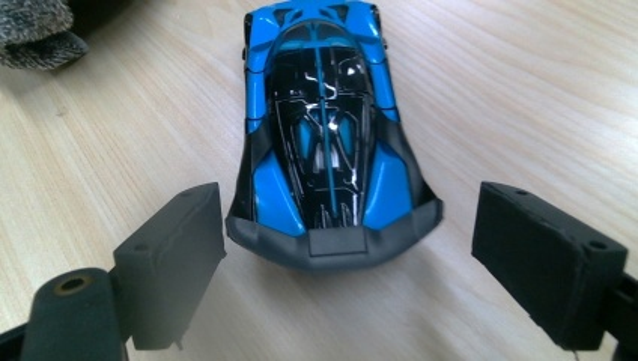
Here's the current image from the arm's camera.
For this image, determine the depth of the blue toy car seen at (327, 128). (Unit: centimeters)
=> 12.1 centimeters
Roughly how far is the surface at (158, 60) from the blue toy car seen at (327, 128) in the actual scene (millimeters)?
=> 120 millimeters
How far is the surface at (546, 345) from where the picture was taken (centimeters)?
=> 11.4 centimeters
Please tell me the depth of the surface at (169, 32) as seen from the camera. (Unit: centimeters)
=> 19.2 centimeters
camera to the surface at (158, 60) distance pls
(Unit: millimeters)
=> 182 millimeters
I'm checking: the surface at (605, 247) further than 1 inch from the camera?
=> Yes
